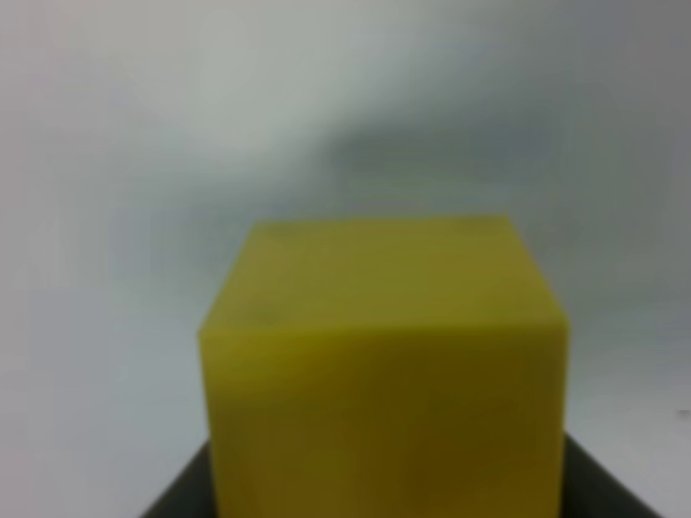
Let me know the depth of the point at column 213, row 269.
15.9 centimetres.
In three-dimensional space, how far apart are the point at column 388, row 177 and the point at column 213, row 269?
4.2 centimetres.
Give me the range from the camera to the point at column 126, row 338.
16.6 centimetres.
what is distance of the point at column 583, row 296 to the camera
15.5 centimetres.
Tell me the distance between the camera and the point at column 388, row 177.
15.0 centimetres.
Estimate depth: the point at column 10, row 68.
14.9 centimetres.
Estimate the distance from the camera to the point at column 519, row 133.
14.6 centimetres.
